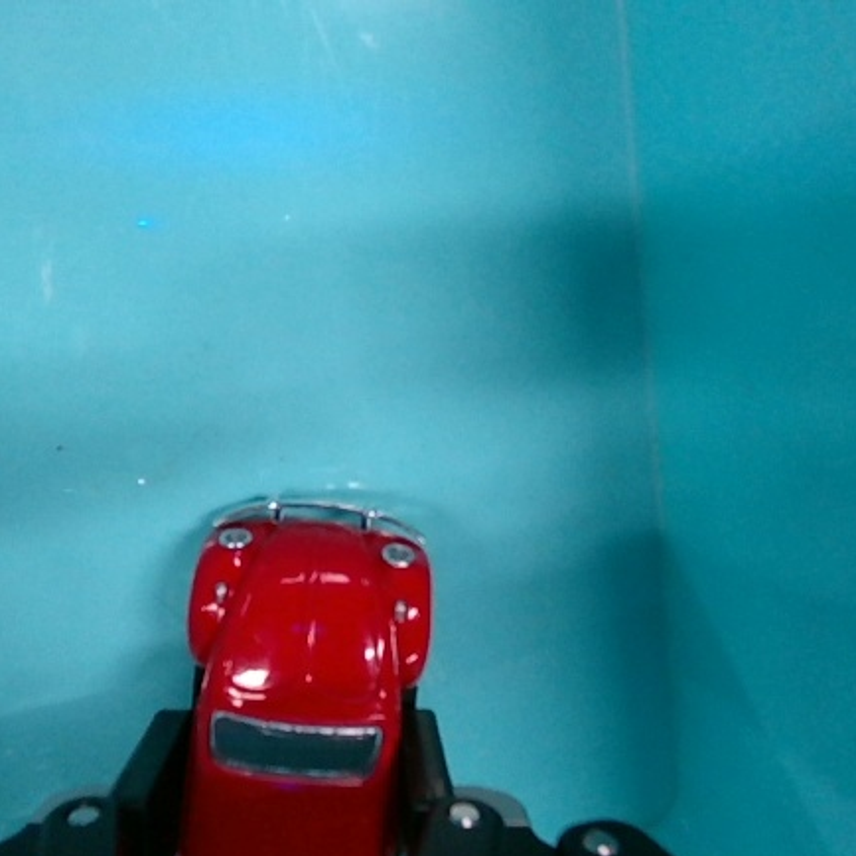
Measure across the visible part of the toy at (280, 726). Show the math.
Actual span ~ 3.5 cm
Endpoints: (195, 720), (400, 735)
Apparent span = sqrt((400 - 195)**2 + (735 - 720)**2) = 206 px
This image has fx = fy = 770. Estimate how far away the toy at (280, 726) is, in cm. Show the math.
Depth = focal length * actual span / apparent span = 770 * 3.5 / 206 = 13.1 cm
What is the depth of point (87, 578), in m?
0.16
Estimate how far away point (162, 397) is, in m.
0.15
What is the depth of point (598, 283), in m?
0.17
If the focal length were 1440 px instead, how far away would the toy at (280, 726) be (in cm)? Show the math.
Depth = focal length * actual span / apparent span = 1440 * 3.5 / 206 = 24.5 cm
